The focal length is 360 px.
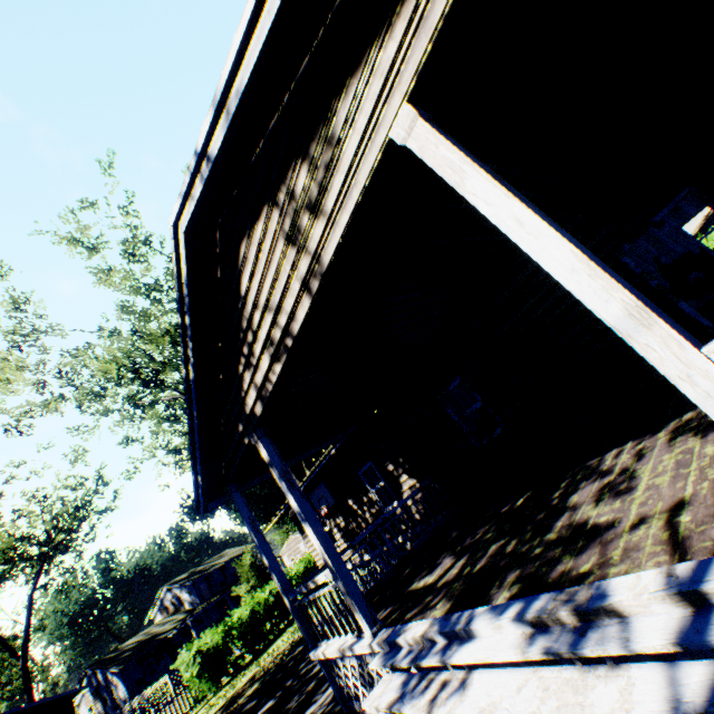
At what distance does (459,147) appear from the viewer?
248cm

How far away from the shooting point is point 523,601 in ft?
10.0

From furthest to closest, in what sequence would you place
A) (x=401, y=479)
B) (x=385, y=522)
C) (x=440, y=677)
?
(x=385, y=522) → (x=401, y=479) → (x=440, y=677)

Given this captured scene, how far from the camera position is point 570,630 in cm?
251

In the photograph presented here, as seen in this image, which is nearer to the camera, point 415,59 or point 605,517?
point 415,59

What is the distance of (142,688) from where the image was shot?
3619cm

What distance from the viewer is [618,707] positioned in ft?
6.65

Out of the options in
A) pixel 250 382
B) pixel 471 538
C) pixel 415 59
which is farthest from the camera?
pixel 471 538

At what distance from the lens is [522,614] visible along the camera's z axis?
2.91 metres

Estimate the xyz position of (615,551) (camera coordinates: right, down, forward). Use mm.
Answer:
(2148, 1619, 2969)

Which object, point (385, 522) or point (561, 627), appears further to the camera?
point (385, 522)

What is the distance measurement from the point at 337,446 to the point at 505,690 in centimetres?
848

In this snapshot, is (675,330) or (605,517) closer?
(675,330)

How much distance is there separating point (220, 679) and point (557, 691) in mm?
20587

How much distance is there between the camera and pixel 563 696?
234 centimetres

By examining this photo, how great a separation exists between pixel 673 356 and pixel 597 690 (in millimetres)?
2107

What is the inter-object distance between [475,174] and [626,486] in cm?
373

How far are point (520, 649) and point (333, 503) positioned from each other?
11.8 metres

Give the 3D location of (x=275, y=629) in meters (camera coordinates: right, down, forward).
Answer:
(-4.73, 15.72, 20.58)

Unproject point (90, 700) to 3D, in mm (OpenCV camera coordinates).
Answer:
(-28485, 36726, 38219)

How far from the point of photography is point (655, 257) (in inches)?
519

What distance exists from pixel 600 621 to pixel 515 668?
0.97 metres

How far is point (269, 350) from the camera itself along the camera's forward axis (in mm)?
4898
